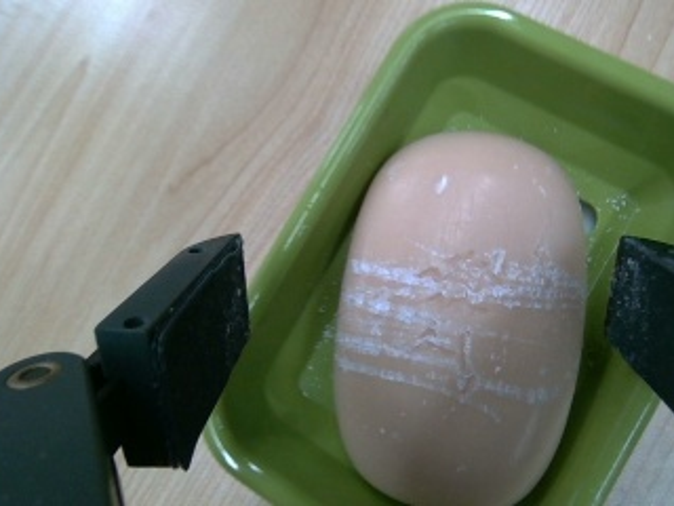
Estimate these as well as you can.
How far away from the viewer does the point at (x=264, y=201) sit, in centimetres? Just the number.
15.3
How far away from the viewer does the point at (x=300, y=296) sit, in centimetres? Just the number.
12.9
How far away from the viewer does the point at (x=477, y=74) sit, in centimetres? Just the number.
12.3
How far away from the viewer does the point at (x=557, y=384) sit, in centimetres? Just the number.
9.4
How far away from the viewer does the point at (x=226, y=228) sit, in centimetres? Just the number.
15.6
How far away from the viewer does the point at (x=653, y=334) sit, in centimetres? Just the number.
7.5
